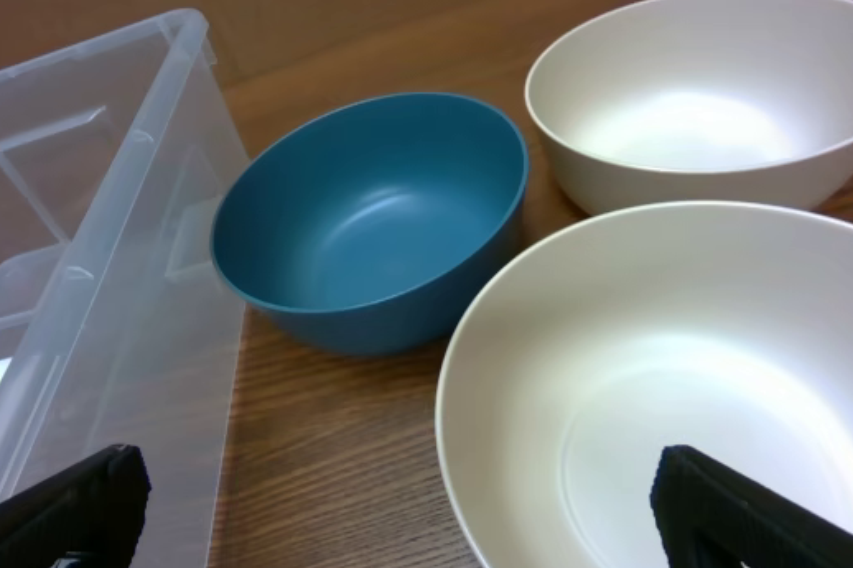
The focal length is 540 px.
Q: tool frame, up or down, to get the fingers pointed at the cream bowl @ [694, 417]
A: Shift down.
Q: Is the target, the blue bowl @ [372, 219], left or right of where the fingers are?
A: Left, I think.
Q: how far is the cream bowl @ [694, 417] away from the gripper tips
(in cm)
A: Close to 17 centimetres.
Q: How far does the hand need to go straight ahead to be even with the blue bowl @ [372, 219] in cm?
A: 26 centimetres or so.
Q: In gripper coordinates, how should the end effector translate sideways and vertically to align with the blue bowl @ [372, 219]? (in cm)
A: You'd move 1 centimetre to the left and 4 centimetres down.
